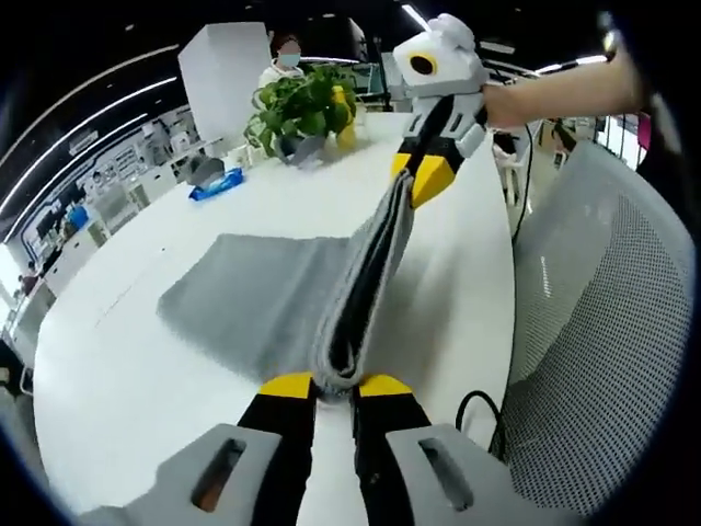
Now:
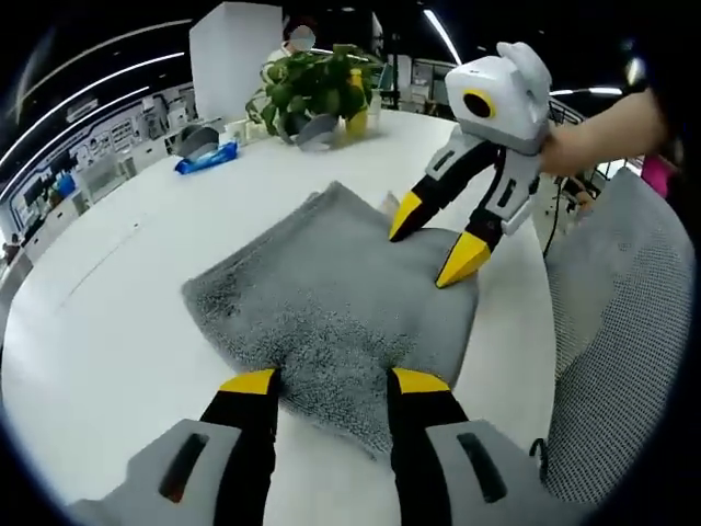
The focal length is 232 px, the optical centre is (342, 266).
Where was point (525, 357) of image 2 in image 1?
[479, 321]
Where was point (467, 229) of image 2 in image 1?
moved
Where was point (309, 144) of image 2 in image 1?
[305, 161]
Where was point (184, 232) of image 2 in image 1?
[208, 251]
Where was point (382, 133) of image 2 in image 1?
[372, 141]
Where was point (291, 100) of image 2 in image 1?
[284, 123]
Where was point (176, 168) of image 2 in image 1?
[191, 195]
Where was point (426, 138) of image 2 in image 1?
hidden
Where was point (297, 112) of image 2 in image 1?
[290, 133]
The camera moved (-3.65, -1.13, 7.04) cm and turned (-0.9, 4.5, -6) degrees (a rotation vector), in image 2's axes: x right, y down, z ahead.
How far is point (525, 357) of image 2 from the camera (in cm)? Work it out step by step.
Same point in image 1: (479, 321)
Lens distortion: too large to triangulate
Depth ≈ 13.3 cm
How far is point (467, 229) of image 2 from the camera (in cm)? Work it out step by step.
Same point in image 1: it moved, so can't triangulate
Depth ≈ 15.0 cm
